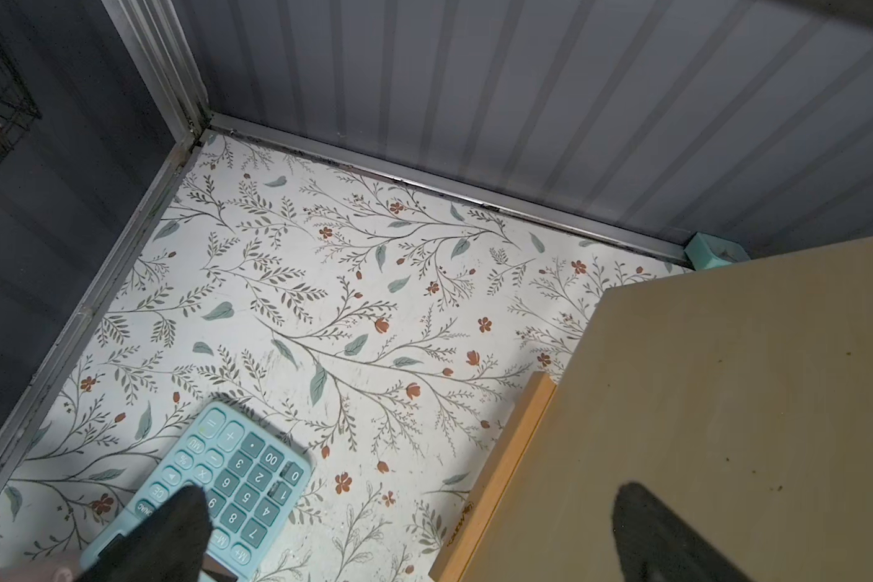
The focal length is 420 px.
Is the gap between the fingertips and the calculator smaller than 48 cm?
yep

